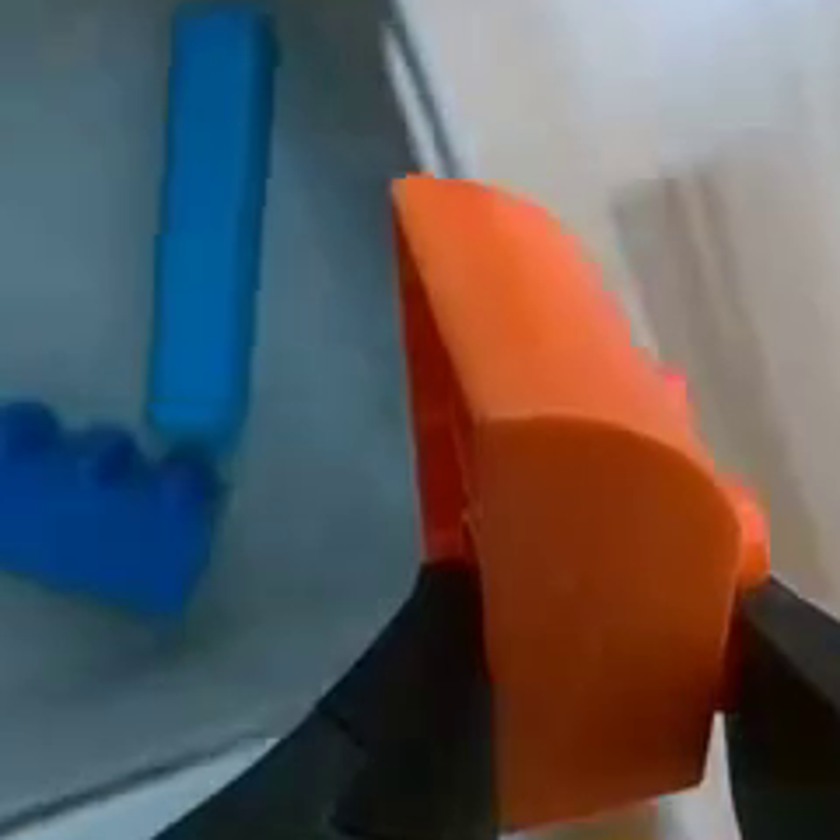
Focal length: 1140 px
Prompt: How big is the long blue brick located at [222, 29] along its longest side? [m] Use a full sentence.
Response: Measured end to end, the long blue brick located at [222, 29] is approximately 0.078 m.

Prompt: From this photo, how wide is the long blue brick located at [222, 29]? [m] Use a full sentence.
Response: In reality, the long blue brick located at [222, 29] is 0.017 m wide.

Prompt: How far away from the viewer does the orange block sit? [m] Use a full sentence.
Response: The orange block has a depth from the camera of 0.085 m.

